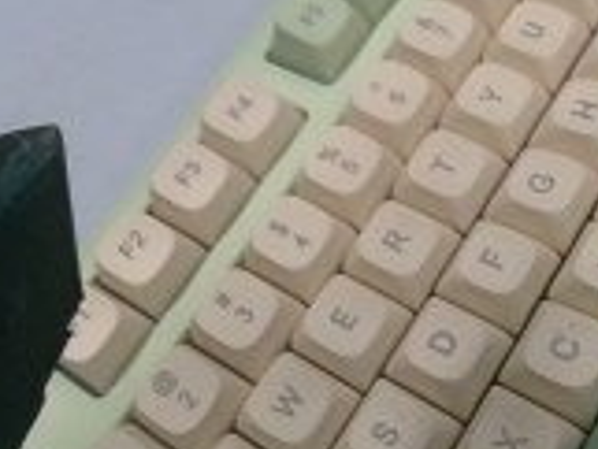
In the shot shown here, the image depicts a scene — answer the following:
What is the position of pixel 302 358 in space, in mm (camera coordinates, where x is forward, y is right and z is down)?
(156, 1, 26)

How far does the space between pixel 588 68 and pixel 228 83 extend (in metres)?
0.077

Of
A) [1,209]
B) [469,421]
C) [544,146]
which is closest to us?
[1,209]

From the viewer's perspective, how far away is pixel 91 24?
0.881 feet

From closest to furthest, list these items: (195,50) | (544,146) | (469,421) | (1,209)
(1,209) < (469,421) < (544,146) < (195,50)

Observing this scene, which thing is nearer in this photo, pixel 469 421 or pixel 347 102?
pixel 469 421

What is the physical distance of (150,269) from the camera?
164 millimetres

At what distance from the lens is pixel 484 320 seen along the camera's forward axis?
0.147 meters

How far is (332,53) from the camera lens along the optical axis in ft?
0.601

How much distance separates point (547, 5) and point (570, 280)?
0.065 m

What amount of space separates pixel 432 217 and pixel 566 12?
0.055m

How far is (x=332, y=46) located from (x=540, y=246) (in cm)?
6.7

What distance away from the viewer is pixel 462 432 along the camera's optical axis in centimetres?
14.1

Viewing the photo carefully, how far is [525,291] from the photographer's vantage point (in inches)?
5.79

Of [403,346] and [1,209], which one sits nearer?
[1,209]

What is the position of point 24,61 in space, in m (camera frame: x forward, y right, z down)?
(0.269, -0.091, -0.054)

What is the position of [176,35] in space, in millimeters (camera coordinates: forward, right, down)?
(254, -38, -59)

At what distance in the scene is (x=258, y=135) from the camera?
6.85 inches

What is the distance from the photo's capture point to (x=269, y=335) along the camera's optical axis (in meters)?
0.154

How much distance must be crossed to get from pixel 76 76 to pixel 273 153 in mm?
109

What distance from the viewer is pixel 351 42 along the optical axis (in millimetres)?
185

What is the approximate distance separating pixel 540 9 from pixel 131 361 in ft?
0.376
